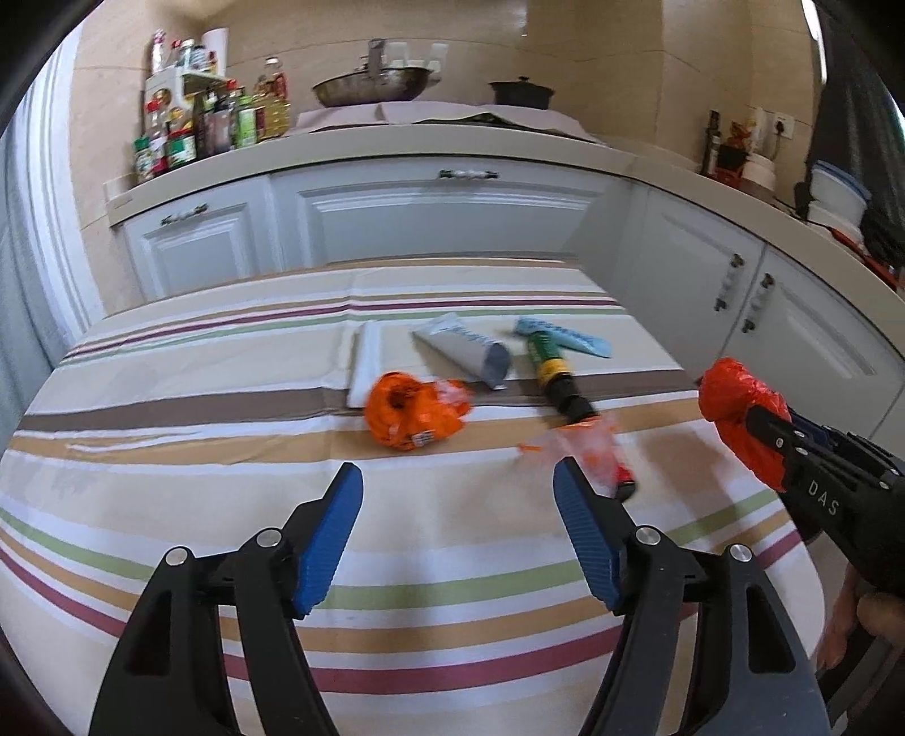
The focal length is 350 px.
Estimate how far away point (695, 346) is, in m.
0.596
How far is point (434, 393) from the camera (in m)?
0.189
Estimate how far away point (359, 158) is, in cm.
53.7
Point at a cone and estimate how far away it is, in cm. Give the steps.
Pixel: (464, 357)
Endpoints: (455, 365), (474, 332)
Size in the image = √((474 - 455)² + (365 - 332)²) = 38 px
Real size ≈ 2.7 cm
Depth = focal length · real size / size in the image = 350 · 2.7 / 38 = 24.9 cm
